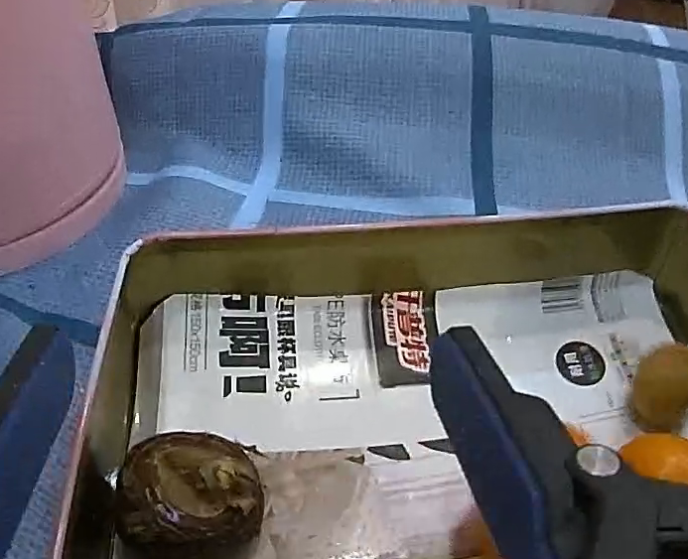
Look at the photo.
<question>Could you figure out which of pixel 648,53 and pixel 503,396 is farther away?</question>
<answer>Pixel 648,53</answer>
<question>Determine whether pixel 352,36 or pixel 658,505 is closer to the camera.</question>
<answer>Pixel 658,505</answer>
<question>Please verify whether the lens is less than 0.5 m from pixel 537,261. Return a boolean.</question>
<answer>True</answer>
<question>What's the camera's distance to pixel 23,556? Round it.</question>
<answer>Roughly 0.14 m</answer>
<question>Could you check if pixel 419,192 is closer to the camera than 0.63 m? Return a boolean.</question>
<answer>True</answer>
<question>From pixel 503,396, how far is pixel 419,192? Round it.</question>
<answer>Roughly 0.19 m</answer>
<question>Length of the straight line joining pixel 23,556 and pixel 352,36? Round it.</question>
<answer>Roughly 0.27 m</answer>
